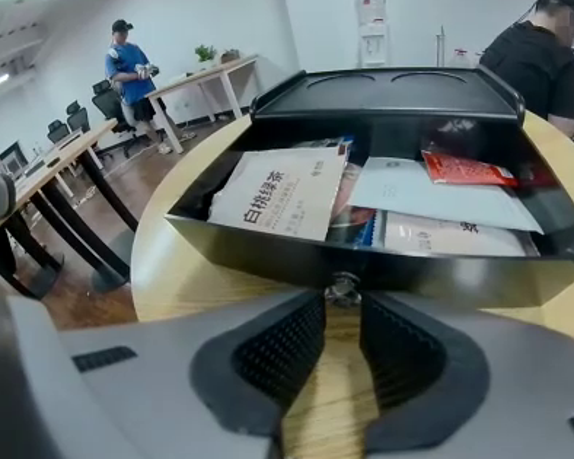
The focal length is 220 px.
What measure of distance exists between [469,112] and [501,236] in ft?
0.31

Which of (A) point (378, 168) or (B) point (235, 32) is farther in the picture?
(B) point (235, 32)

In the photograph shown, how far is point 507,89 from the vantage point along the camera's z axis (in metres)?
0.10

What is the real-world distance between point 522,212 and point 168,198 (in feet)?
1.17

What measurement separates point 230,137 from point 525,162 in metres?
0.41

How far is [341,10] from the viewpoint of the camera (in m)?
1.62

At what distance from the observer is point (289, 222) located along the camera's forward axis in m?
0.14

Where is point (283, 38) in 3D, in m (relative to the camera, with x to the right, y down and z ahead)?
(-0.162, -2.225, 2.044)

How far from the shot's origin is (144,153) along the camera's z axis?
2923 mm

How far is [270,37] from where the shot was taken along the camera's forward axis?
80.92 inches

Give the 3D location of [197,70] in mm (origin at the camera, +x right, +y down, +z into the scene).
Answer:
(-1340, -2060, 2523)

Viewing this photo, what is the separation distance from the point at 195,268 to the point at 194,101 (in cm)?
348.8

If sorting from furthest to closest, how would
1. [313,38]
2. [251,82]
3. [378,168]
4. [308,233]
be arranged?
[251,82]
[313,38]
[378,168]
[308,233]

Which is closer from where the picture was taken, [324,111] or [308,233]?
[308,233]

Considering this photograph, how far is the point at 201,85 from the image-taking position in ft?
8.71

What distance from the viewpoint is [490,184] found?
0.12 metres

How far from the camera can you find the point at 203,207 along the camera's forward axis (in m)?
0.17

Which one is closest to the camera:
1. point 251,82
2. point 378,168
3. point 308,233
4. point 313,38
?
point 308,233

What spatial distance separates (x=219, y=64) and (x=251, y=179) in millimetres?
2792

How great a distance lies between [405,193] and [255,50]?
3029 millimetres

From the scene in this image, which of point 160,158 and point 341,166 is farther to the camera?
point 160,158

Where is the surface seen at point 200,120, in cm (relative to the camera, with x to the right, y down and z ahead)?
(-137.6, -157.2, 307.2)

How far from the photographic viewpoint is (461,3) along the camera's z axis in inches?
43.67
